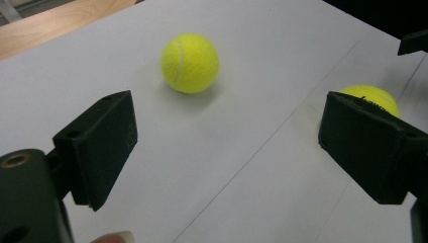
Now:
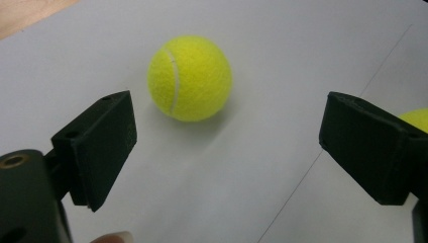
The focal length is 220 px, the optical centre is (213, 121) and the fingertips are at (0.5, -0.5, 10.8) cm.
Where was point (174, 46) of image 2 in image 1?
[179, 37]
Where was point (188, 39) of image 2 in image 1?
[189, 34]
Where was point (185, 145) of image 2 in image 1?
[184, 110]
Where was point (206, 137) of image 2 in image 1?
[200, 106]
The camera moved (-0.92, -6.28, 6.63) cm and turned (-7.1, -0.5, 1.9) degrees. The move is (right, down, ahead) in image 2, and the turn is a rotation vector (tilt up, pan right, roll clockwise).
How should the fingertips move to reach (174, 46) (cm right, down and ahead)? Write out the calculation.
Match in image 1: (179, 37)
Lens distortion: small
Without the rotation = (179, 37) rotated by (7.1, 0.5, -1.9) degrees = (176, 5)
Shift in y = 5 - 46 = -41 px
Pixels from centre = 5 - 121 = -116 px
Depth = (focal length * move down - pixels from centre * move ahead) / shift = (220 * (-6.28) - (-116) * 6.63) / (-41) = (-1381.6 - (-769.08)) / (-41) = -612.52 / (-41) = 14.9 cm
Right of the camera = (x - centre x) * depth / focal length = (174 - 213) * 14.9 / 220 = -2.6 cm
Down from the camera = (y - centre y) * depth / focal length = (46 - 121) * 14.9 / 220 = -5.1 cm
Offset = (right, down, depth) - fingertips = (-2.6, -5.1, 14.9) - (0.5, -0.5, 10.8) = (-3.1, -4.6, 4.1) cm
Would closing now pinch that exact spot? no
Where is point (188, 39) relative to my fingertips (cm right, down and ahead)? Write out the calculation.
Match in image 1: (189, 34)
Lens distortion: small
Without the rotation = (189, 34) rotated by (7.1, 0.5, -1.9) degrees = (186, 2)
Shift in y = 2 - 39 = -37 px
Pixels from centre = 2 - 121 = -119 px
Depth = (focal length * move down - pixels from centre * move ahead) / shift = (220 * (-6.28) - (-119) * 6.63) / (-37) = (-1381.6 - (-788.97)) / (-37) = -592.63 / (-37) = 16.0 cm
Right of the camera = (x - centre x) * depth / focal length = (188 - 213) * 16.0 / 220 = -1.8 cm
Down from the camera = (y - centre y) * depth / focal length = (39 - 121) * 16.0 / 220 = -6.0 cm
Offset = (right, down, depth) - fingertips = (-1.8, -6.0, 16.0) - (0.5, -0.5, 10.8) = (-2.3, -5.5, 5.2) cm
Would closing now pinch that exact spot? no
